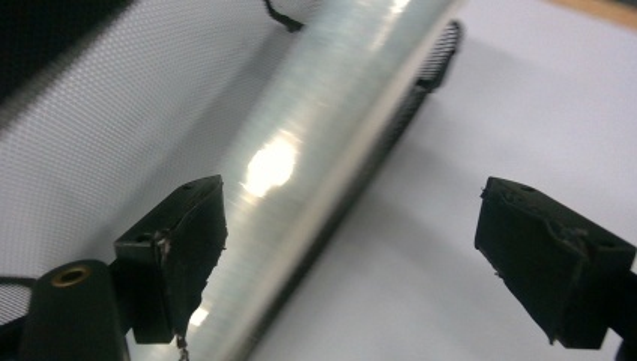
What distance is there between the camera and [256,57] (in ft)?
0.97

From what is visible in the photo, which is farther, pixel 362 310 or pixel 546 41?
pixel 546 41

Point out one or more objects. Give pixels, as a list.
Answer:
- mesh (113, 98)
- roll (316, 151)

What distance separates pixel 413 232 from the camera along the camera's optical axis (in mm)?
228

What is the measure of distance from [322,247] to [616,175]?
211mm

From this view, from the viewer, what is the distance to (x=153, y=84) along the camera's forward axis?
0.29 meters

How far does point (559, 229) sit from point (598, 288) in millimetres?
12

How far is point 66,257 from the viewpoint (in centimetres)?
25.3

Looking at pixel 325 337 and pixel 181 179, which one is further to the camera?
pixel 181 179

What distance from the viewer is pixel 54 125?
0.26 m

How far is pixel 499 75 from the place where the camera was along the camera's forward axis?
10.24 inches

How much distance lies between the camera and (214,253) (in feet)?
0.29

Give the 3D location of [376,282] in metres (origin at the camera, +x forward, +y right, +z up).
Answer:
(0.221, 0.040, -0.068)

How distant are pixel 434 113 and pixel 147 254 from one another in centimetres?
24.0

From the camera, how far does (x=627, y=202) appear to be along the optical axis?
0.22 m

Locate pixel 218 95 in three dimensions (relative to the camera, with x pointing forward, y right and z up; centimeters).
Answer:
(28.8, -8.7, 7.6)

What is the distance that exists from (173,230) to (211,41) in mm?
282
